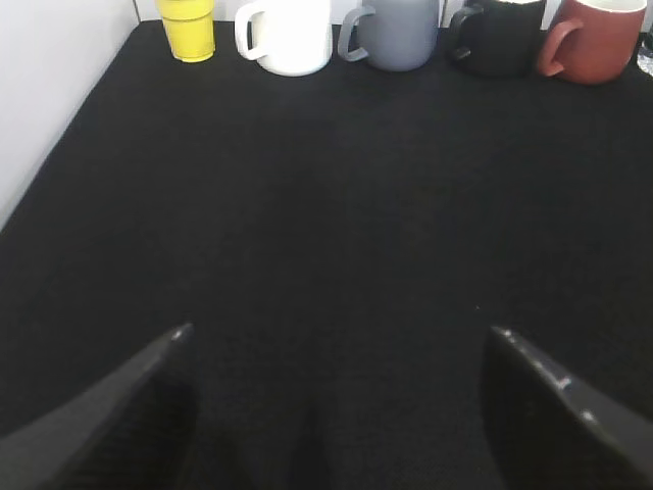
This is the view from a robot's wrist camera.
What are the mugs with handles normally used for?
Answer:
Drinking hot drinks
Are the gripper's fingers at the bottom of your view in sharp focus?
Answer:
No, the dark shapes at the bottom of the view look blurry.
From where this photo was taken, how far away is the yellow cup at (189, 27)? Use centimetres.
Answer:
Estimated at 53.8 cm.
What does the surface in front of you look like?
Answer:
It is a flat, plain black surface that is mostly empty.
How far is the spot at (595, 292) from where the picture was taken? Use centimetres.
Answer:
It's about 34.6 cm away.
